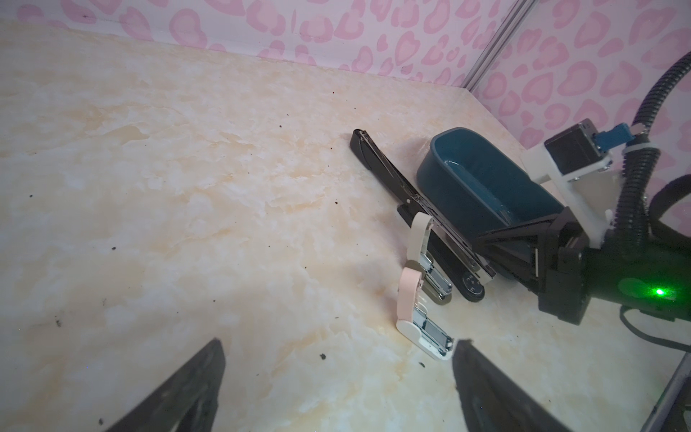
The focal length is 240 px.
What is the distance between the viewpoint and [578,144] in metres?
0.186

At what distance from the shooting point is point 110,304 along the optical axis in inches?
7.63

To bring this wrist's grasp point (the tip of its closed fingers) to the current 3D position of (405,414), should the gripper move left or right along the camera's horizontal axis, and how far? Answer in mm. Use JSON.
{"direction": "right", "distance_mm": 62}

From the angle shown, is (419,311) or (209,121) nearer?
(419,311)

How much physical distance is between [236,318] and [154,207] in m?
0.139

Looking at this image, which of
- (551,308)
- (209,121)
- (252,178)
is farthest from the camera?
(209,121)

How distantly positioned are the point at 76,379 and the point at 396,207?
13.79 inches

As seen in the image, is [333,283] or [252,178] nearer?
[333,283]

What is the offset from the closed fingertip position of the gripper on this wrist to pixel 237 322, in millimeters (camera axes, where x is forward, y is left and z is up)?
(121, 87, -38)

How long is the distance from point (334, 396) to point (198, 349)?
4.65 inches

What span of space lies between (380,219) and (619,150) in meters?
0.224

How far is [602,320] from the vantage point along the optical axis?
362mm

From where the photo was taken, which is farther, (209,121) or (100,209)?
(209,121)

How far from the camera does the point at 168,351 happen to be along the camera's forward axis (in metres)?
0.189

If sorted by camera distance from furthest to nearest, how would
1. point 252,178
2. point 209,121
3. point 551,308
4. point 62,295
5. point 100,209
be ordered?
point 209,121 → point 252,178 → point 100,209 → point 551,308 → point 62,295

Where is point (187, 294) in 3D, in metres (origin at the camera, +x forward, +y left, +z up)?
(0.215, 0.132, -0.066)

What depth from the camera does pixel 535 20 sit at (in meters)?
0.639

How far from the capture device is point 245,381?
19.3 cm

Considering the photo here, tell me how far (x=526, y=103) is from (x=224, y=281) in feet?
2.825

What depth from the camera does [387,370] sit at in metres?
0.231

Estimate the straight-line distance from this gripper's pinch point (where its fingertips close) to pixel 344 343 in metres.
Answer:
0.153

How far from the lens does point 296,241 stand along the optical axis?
0.908 feet

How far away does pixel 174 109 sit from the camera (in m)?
0.333

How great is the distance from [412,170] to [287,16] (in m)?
0.378

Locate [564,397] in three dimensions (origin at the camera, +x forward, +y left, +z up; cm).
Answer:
(27.2, -25.8, -19.3)

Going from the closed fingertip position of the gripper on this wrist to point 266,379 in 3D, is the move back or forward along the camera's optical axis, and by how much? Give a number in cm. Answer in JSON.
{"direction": "forward", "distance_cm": 10.4}

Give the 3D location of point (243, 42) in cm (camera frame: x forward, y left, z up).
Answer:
(48.3, 18.6, 32.2)
